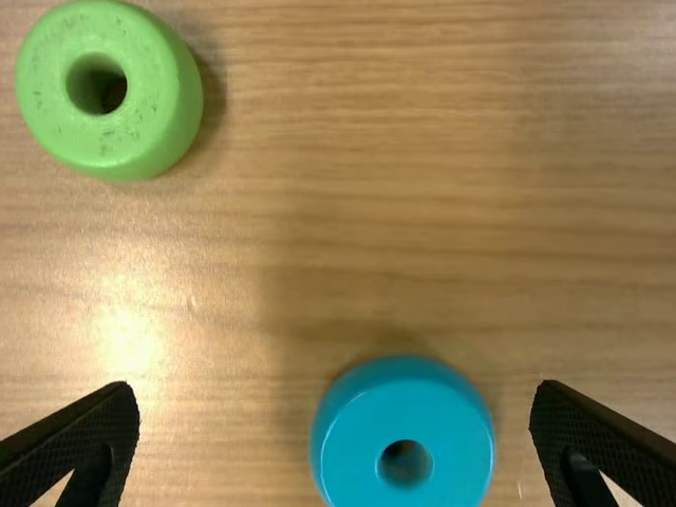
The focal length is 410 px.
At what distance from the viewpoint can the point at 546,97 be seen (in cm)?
14.0

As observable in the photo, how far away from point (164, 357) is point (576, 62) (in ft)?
0.582

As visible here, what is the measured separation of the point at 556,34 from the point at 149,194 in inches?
5.89

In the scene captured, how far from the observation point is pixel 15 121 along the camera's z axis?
0.451ft

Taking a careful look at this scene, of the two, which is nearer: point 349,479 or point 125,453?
point 125,453

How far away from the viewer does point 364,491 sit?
0.131m

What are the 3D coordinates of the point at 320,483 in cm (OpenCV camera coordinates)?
(-0.3, 7.3, 13.1)

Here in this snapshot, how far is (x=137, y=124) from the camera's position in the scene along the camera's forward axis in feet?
0.389

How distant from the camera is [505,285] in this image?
0.481ft

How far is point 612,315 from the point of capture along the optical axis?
14.9 centimetres

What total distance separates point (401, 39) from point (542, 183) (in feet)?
0.228

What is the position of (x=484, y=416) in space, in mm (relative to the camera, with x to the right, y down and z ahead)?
(49, 52, 132)

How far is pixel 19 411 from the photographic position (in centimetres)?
14.8

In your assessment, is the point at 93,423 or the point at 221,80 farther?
the point at 221,80

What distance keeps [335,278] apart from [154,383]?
0.076m

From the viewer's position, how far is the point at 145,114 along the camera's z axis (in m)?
0.118

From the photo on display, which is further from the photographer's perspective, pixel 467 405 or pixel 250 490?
pixel 250 490

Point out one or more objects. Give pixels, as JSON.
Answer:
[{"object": "light blue ring", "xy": [404, 417]}]
